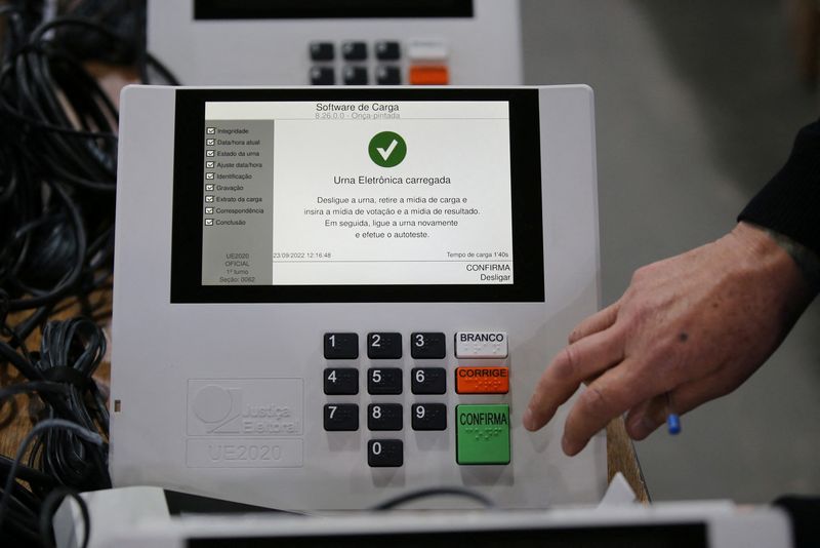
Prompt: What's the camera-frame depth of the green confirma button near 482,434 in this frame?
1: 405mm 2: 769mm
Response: 2

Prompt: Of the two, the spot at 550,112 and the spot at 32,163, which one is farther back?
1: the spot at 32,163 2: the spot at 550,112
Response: 1

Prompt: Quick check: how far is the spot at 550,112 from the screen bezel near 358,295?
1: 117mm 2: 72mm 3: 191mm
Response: 3

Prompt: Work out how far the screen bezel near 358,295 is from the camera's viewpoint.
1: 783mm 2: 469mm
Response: 1

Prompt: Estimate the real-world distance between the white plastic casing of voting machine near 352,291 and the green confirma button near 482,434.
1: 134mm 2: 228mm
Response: 1

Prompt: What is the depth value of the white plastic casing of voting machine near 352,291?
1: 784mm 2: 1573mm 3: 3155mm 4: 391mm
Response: 1

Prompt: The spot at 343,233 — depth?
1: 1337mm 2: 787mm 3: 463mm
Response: 2

